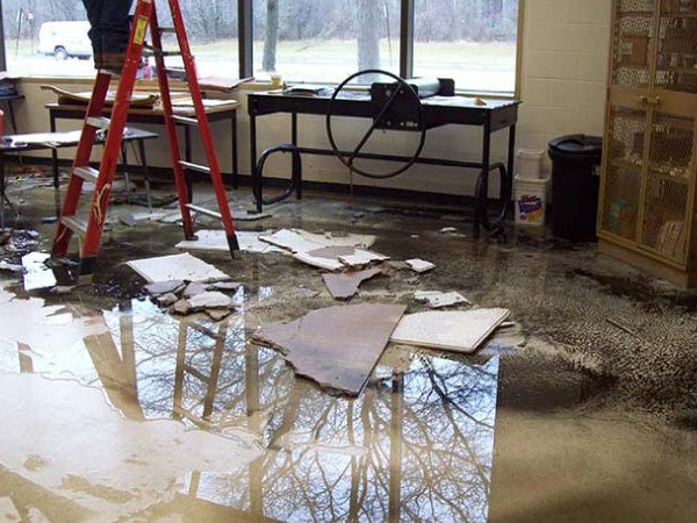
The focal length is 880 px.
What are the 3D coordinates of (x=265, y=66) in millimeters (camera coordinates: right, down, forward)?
(-708, -1658, 7464)

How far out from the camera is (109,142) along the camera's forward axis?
471 cm

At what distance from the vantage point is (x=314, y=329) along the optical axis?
4073 millimetres

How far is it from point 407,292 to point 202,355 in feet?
4.20

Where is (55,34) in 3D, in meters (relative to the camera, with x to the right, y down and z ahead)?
(-2.74, -2.12, 8.17)

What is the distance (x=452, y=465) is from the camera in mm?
2907

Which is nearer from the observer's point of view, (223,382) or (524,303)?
(223,382)

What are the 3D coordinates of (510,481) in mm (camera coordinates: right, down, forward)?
(518, 703, 2804)

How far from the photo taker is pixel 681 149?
4774mm

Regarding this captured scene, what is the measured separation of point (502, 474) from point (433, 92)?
386 cm

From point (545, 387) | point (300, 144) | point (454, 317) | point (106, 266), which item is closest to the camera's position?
point (545, 387)

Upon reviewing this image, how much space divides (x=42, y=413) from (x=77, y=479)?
21.8 inches

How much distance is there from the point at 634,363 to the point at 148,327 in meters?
2.22

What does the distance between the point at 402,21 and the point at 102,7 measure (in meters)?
2.67

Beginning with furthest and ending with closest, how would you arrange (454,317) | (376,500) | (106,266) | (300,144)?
(300,144)
(106,266)
(454,317)
(376,500)

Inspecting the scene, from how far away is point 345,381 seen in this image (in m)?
3.53

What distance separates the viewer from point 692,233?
4.66 meters

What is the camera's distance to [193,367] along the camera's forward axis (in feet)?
12.1

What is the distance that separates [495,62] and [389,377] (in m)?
3.72

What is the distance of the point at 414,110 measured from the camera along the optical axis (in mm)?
5671

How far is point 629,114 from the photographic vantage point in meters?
5.21

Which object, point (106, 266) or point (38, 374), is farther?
point (106, 266)

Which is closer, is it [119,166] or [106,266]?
[106,266]
